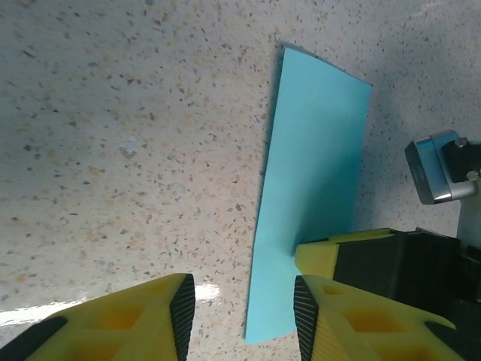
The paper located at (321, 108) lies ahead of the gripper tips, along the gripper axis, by 14.2 centimeters.
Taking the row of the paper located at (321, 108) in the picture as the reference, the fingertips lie below it.
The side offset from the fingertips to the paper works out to 5.4 centimeters to the right.
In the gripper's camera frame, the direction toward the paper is up.
